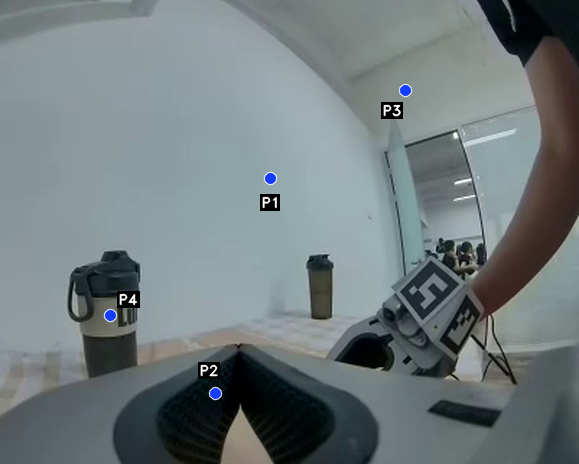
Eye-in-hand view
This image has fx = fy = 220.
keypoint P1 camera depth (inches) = 35.3
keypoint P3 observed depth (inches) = 93.7
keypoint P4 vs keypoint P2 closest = keypoint P2
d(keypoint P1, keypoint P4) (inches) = 30.9
